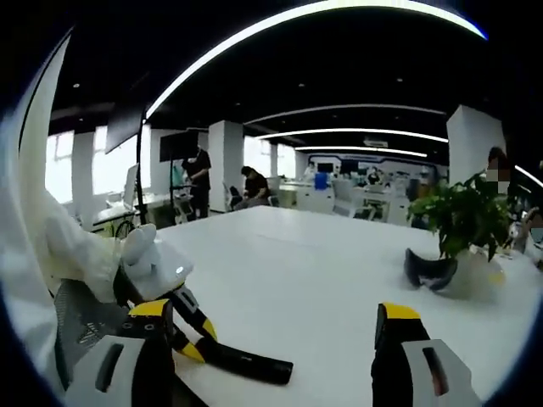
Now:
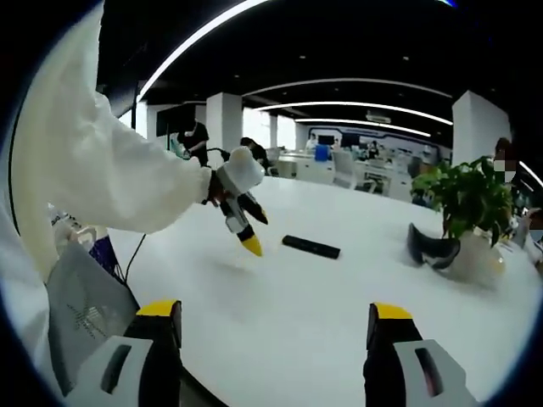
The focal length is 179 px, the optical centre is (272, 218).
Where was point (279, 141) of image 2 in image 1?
[279, 169]
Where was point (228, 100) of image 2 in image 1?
[230, 128]
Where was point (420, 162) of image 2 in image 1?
[418, 183]
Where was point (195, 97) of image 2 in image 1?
[198, 124]
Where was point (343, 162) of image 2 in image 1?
[342, 189]
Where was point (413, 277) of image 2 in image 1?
[410, 300]
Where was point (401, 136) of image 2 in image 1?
[399, 158]
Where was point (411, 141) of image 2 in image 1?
[408, 163]
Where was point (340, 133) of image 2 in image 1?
[339, 160]
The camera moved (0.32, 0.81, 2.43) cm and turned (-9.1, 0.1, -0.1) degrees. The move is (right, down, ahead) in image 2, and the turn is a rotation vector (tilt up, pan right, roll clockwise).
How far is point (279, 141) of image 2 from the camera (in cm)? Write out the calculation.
In image 1: (279, 169)
Lens distortion: too large to triangulate
Depth by eye ~ 474.1 cm
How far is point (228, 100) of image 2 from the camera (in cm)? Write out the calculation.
In image 1: (230, 128)
Lens distortion: too large to triangulate
Depth by eye ~ 344.2 cm
